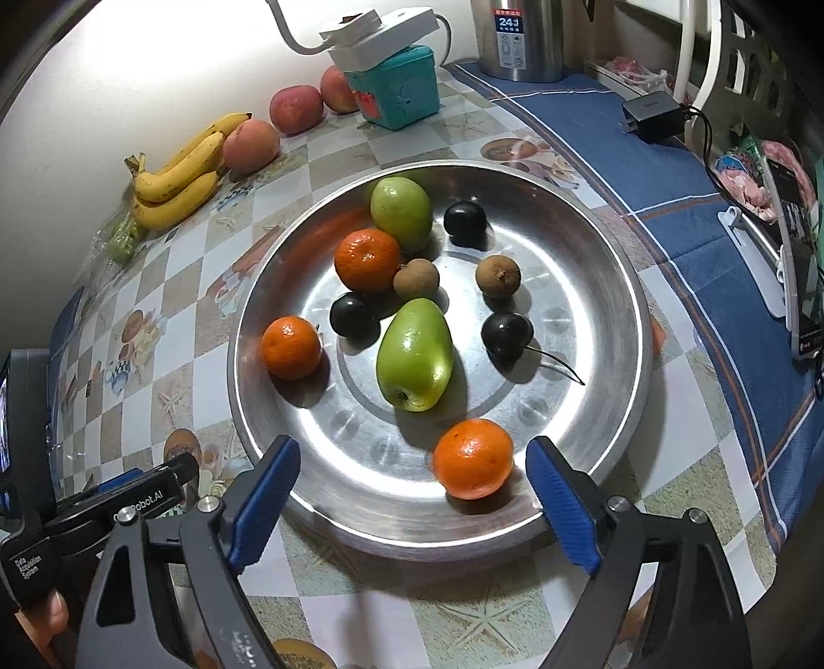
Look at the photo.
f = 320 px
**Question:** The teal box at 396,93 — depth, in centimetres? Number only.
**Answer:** 23.1

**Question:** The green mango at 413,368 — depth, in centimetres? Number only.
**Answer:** 13.8

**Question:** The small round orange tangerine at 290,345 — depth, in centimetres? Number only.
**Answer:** 16.2

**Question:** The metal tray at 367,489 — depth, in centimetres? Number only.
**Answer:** 15.0

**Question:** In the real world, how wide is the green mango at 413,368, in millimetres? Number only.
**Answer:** 34

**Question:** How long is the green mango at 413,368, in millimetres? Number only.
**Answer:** 54

